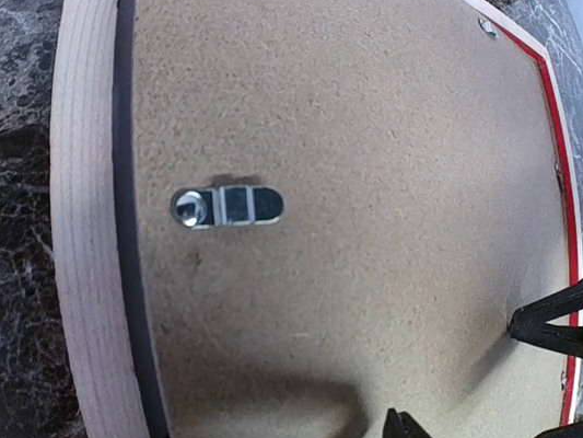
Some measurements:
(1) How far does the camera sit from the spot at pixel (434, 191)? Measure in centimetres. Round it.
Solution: 14 cm or so.
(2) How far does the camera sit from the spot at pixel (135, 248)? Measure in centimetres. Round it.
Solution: It's about 8 cm away.
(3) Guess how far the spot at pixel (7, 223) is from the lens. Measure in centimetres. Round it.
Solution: 8 cm, roughly.
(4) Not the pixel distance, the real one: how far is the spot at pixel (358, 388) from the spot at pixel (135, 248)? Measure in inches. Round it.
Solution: The distance is about 3 in.
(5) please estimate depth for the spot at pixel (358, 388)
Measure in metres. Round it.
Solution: I'd say 0.10 m.
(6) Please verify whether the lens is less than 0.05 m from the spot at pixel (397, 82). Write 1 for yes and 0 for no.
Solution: 0
